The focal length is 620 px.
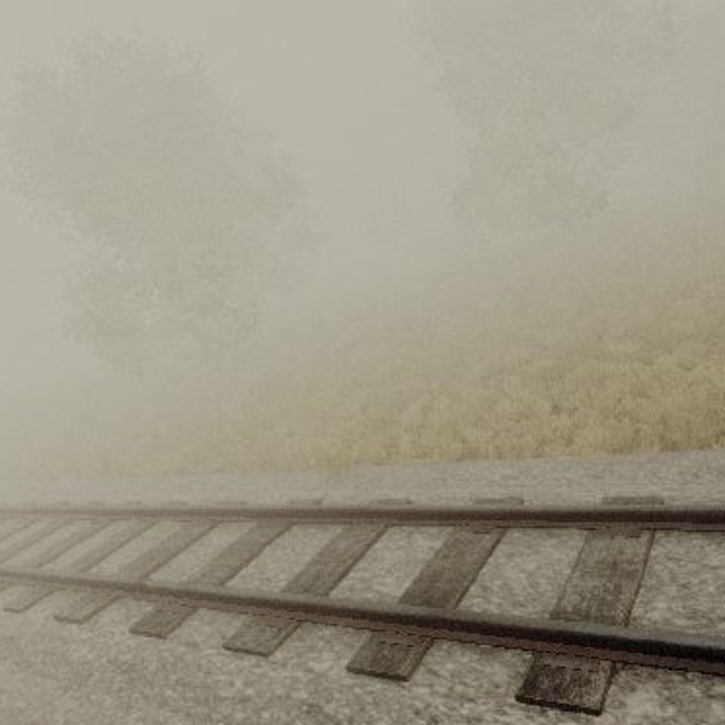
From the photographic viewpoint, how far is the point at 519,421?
10.3 metres

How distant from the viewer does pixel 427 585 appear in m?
5.35

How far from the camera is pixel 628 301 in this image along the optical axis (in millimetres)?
14760

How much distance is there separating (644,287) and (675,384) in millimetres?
7524

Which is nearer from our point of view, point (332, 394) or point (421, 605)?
point (421, 605)

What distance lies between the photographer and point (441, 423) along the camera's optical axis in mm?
10239

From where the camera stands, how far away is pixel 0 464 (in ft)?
59.9

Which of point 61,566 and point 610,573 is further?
point 61,566

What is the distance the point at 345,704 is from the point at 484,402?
6133mm

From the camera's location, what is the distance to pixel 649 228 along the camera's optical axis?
24771 millimetres

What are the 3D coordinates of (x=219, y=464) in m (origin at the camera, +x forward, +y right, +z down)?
(12.81, -2.81, 2.07)

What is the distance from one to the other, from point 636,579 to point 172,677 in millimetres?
3972

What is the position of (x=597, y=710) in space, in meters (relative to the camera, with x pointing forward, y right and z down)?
(3.54, 1.40, 2.07)

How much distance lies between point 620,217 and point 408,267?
1617cm

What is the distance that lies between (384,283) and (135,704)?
3252 centimetres

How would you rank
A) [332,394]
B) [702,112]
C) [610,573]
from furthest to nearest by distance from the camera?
[702,112], [332,394], [610,573]

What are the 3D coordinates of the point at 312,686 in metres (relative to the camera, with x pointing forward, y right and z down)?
(4.70, -0.36, 2.45)

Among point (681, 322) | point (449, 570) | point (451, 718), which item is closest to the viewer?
point (451, 718)

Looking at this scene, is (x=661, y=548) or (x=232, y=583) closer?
(x=661, y=548)

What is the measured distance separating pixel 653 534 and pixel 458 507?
1.88 meters

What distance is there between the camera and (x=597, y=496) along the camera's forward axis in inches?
234
